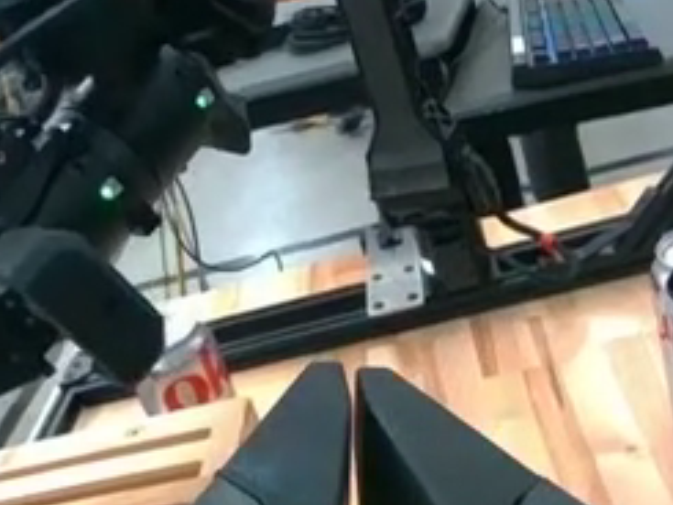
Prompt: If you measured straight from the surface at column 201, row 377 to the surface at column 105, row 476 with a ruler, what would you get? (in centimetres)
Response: Close to 22cm.

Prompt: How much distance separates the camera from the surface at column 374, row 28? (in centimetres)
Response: 62cm.

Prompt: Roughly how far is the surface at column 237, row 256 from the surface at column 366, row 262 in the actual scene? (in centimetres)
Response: It's about 229cm.

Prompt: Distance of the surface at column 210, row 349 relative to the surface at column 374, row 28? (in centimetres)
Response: I'd say 25cm.

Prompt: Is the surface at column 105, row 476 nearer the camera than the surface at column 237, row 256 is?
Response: yes

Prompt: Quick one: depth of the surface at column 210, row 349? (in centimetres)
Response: I'd estimate 62cm.

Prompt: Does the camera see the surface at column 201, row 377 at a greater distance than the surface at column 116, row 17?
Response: yes

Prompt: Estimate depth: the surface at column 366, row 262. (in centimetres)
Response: I'd say 89cm.

